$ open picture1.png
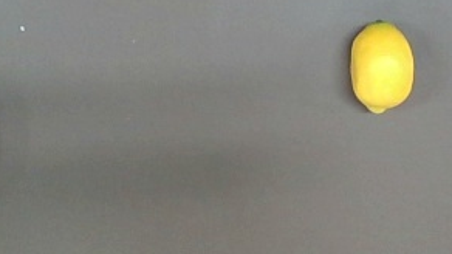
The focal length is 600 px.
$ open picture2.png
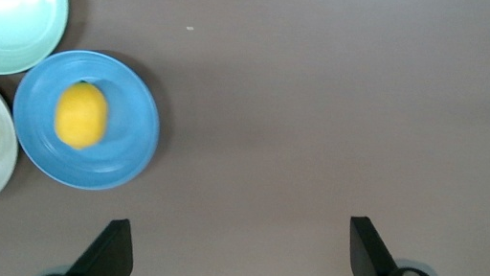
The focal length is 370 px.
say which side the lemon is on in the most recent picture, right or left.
left
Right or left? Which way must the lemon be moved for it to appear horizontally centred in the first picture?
left
